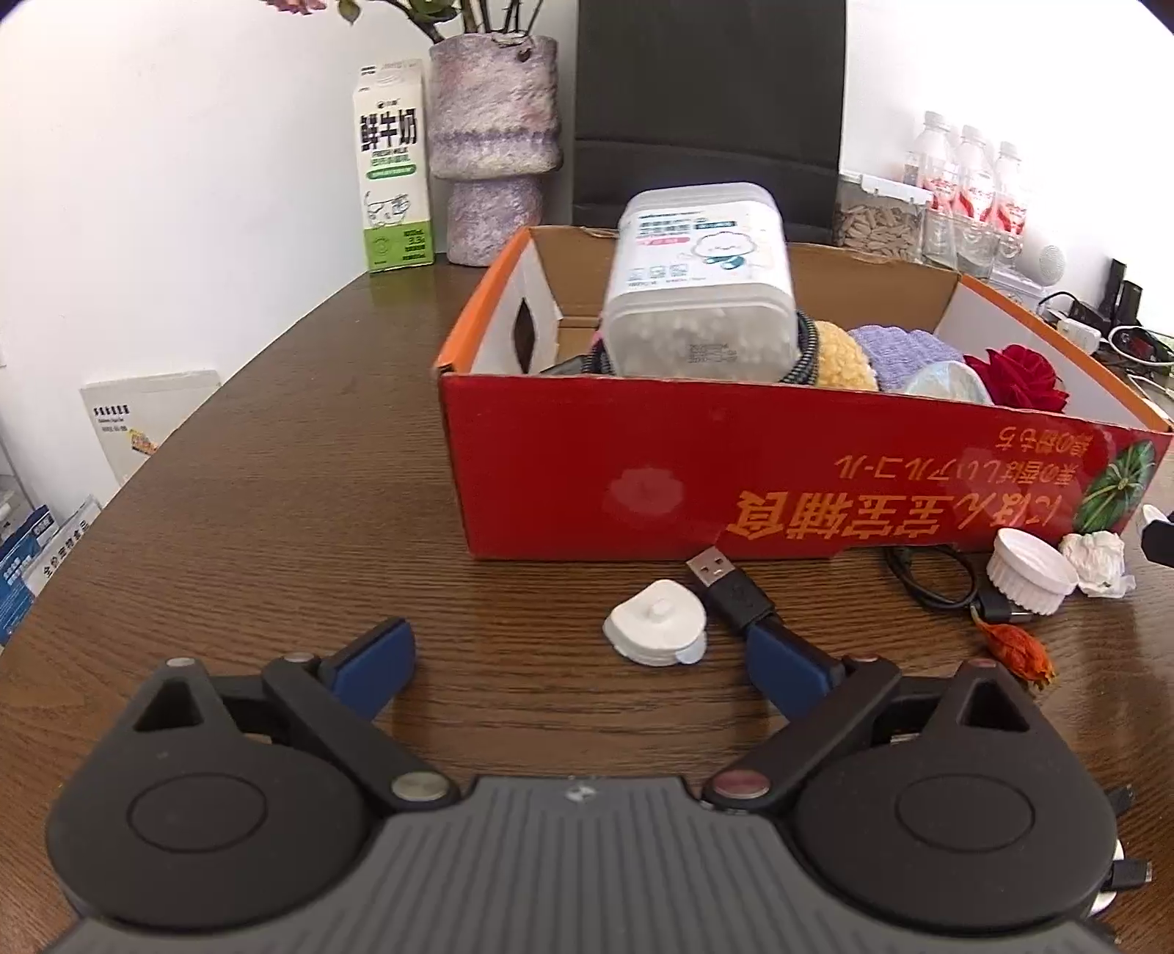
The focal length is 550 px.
Horizontal centring requires the red box @ (770, 477) to move toward the left.
In image terms, the vertical direction the white clip must move to reach the red box @ (770, 477) is up.
The white clip @ (655, 633) is offset from the USB plug @ (731, 591), in the camera's directions, by 25 mm left, 10 mm down and 11 mm back.
